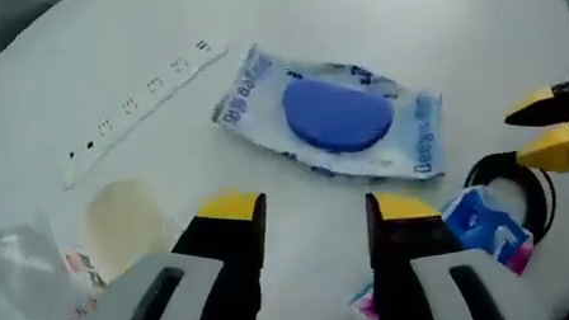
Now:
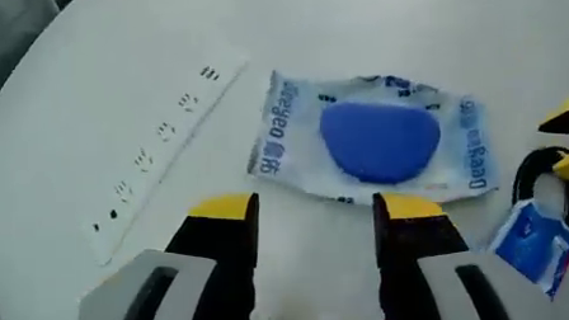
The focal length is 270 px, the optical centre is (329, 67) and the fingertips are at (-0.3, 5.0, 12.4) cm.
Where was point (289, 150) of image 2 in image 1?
[251, 107]
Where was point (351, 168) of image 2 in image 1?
[303, 132]
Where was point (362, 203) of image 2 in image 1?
[304, 162]
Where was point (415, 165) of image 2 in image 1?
[364, 141]
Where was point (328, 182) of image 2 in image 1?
[278, 138]
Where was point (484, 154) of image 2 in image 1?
[432, 141]
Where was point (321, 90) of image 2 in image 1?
[291, 68]
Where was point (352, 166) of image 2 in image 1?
[304, 131]
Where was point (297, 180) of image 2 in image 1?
[252, 133]
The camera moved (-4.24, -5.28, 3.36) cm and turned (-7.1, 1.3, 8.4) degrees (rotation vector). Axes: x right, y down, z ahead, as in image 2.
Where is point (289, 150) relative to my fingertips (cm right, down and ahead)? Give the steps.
In image 1: (251, 107)
Lens distortion: small
Corrected for the turn = (251, 107) rotated by (7.1, -1.3, -8.4) degrees = (250, 85)
Disparity in y = 85 - 150 = -65 px
Pixels from centre = 85 - 67 = 18 px
Depth = (focal length * move down - pixels from centre * move ahead) / disparity = (270 * (-5.28) - 18 * 3.36) / (-65) = (-1425.6 - 60.48) / (-65) = -1486.08 / (-65) = 22.9 cm
Right of the camera: about -3.5 cm
Down from the camera: about 7.4 cm
Offset = (right, down, depth) - fingertips = (-3.5, 7.4, 22.9) - (-0.3, 5.0, 12.4) = (-3.2, 2.4, 10.5) cm
Between the fingers? no
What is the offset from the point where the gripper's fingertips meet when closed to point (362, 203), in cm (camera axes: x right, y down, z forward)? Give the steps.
In image 1: (304, 162)
Lens distortion: too large to triangulate
Depth: about 19.4 cm
Right of the camera: about 2.7 cm
Down from the camera: about 10.8 cm
Offset = (right, down, depth) - fingertips = (2.7, 10.8, 19.4) - (-0.3, 5.0, 12.4) = (3.0, 5.8, 7.0) cm
Between the fingers? no
